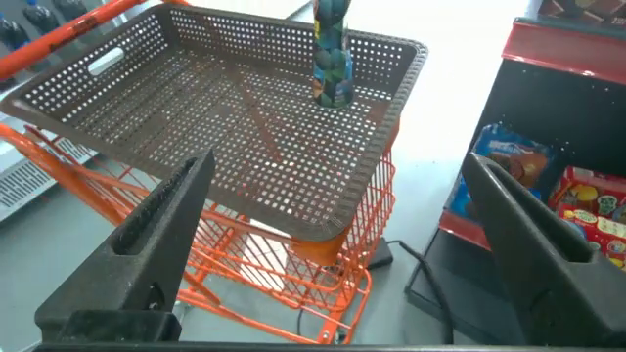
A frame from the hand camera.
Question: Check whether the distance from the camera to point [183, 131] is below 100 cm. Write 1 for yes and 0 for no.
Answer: 1

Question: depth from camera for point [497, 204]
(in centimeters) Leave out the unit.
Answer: 10.2

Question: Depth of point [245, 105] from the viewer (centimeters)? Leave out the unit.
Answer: 51.4

